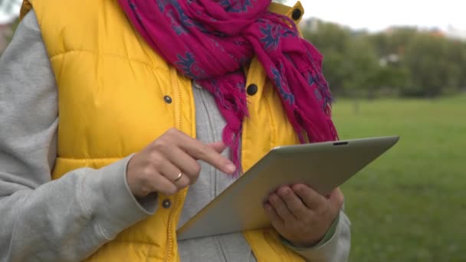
what depth is the tablet computer at
Answer:
38.8 inches
